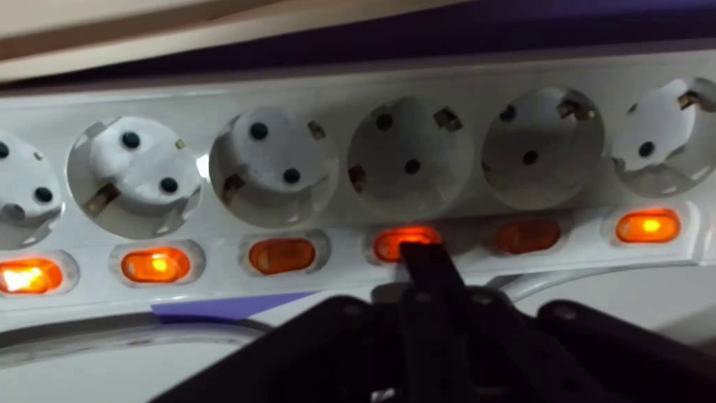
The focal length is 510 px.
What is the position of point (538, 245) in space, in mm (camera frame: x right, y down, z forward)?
(62, 15, 178)

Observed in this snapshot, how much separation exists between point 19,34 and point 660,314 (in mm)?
288

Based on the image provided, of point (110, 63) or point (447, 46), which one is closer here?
point (110, 63)

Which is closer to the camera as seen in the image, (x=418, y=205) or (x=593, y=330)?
(x=593, y=330)

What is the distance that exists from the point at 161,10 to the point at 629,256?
183 mm

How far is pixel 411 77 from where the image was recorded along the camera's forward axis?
15.1 centimetres

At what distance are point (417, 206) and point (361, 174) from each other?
0.071 feet

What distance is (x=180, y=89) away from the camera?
14.5 cm

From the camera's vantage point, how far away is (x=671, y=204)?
0.178m

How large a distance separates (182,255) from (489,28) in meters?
0.134

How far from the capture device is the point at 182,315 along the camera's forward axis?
8.55 inches

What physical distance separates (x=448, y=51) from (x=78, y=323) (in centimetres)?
18.8

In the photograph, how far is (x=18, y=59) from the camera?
149 mm

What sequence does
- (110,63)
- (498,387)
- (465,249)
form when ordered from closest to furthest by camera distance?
(498,387), (110,63), (465,249)

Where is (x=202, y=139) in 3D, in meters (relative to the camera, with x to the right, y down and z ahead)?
(-0.047, -0.018, 0.152)

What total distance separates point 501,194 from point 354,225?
0.049 m

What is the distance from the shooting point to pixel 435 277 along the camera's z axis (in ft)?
0.466

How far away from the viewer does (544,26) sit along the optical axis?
19.0cm

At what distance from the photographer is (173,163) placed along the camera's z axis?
0.169 m

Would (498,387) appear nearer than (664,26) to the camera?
Yes

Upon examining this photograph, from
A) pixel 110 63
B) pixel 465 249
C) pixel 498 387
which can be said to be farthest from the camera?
pixel 465 249

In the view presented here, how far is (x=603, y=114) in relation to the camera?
6.37 inches

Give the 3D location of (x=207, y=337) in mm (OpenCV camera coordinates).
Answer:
(-65, 59, 215)
